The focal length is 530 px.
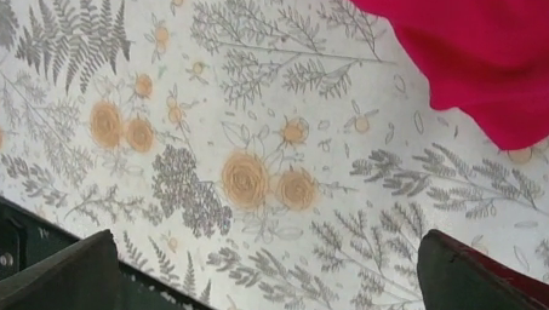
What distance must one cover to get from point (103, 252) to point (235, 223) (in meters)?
0.251

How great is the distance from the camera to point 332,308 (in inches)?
13.64

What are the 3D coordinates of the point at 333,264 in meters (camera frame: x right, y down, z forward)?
(0.039, 0.072, 0.342)

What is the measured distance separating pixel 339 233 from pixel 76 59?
0.275 metres

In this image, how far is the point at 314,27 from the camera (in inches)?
12.92

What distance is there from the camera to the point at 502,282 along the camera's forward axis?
9.8 cm

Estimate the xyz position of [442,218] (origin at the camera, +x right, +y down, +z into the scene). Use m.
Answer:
(0.096, 0.037, 0.300)

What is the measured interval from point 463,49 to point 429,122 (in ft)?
0.175

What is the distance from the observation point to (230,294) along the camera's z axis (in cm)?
39.3

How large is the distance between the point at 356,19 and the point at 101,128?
0.245 m

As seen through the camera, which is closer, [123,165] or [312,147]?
[312,147]

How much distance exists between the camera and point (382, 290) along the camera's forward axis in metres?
0.326

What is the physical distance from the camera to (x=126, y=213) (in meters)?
0.444

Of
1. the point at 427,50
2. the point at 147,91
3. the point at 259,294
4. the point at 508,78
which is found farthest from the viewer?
the point at 147,91

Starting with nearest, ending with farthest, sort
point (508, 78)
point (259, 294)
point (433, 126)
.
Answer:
1. point (508, 78)
2. point (433, 126)
3. point (259, 294)

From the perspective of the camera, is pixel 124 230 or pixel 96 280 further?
pixel 124 230

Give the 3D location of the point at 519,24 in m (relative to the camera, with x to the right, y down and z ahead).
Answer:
(0.111, -0.059, 0.240)

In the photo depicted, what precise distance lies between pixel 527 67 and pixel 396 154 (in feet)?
0.296

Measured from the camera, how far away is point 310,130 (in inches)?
13.33

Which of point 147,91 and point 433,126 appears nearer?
point 433,126

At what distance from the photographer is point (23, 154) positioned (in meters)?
0.514

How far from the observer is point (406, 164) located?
307mm
